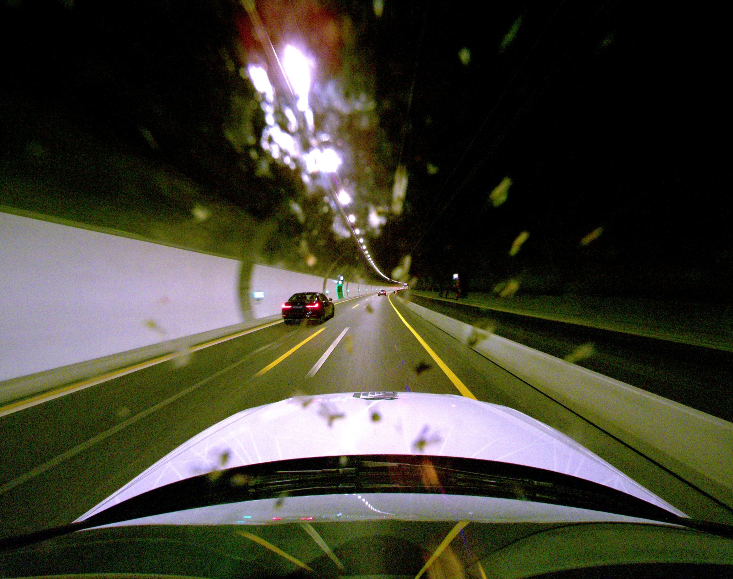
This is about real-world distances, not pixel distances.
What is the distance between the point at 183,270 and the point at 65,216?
158 inches

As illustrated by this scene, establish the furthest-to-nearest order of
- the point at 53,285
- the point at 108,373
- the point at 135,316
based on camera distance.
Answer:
the point at 135,316 → the point at 53,285 → the point at 108,373

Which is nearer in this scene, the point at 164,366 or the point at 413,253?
the point at 164,366

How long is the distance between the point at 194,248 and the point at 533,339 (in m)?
11.7

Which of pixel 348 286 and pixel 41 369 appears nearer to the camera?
pixel 41 369

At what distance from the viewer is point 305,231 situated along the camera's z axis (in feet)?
61.4

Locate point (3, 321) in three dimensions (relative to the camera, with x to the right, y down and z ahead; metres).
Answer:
(-6.75, 0.60, 5.02)

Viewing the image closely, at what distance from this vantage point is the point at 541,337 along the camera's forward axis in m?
8.17

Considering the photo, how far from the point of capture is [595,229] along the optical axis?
462 inches

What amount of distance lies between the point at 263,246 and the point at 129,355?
369 inches

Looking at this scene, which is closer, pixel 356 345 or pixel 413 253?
pixel 356 345

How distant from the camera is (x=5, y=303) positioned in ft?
16.7

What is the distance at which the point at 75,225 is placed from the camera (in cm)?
608

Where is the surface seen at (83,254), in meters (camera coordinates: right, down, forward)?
(-6.71, -0.77, 6.38)

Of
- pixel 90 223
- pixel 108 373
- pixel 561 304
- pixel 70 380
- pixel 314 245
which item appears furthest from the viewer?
pixel 314 245

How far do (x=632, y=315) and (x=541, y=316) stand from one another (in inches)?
152

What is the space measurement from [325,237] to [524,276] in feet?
50.7

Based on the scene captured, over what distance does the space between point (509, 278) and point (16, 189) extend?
23.1m

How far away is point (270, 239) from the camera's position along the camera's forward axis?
15.2 meters

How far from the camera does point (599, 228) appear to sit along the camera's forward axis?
1150 cm

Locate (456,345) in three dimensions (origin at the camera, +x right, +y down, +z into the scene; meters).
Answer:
(2.24, 1.49, 7.25)

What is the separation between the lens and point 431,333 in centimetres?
941

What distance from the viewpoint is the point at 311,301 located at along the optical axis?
1108cm
